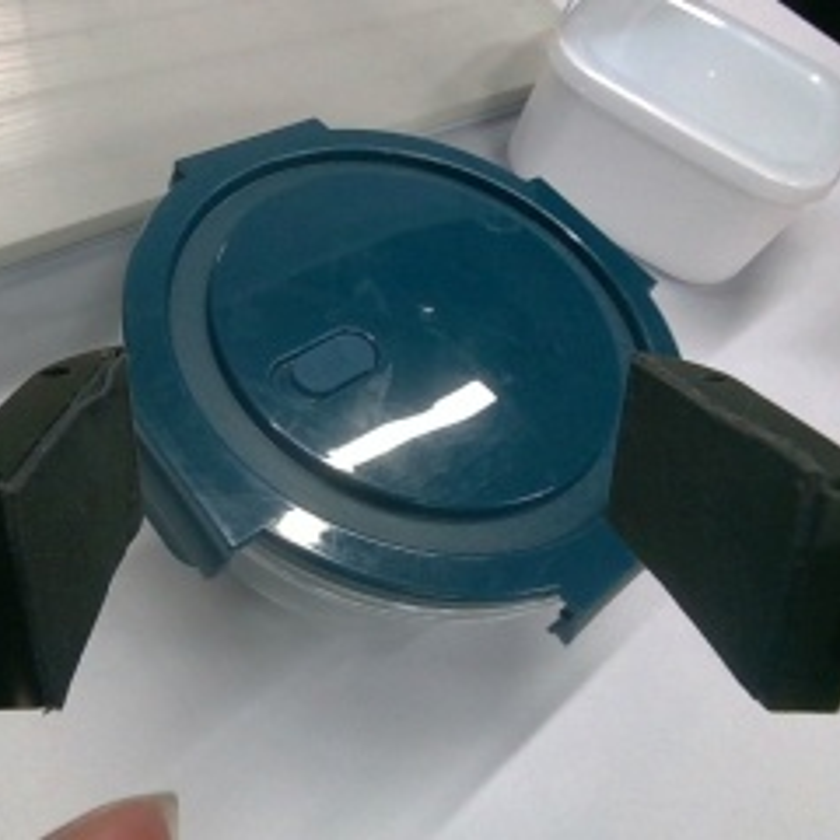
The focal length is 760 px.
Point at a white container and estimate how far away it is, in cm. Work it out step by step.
Position in the image: (687, 127)
Endpoints: (549, 67), (803, 201)
Size in pixels = sqrt((803 - 549)**2 + (201 - 67)**2) = 287 px
Physical size ~ 10.7 cm
Distance from the camera = focal length * physical size / size in pixels = 760 * 10.7 / 287 = 28.3 cm
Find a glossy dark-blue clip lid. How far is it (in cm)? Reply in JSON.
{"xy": [390, 316], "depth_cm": 18.9}
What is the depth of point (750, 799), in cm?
21.3
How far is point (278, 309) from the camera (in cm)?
18.2
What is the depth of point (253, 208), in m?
0.20
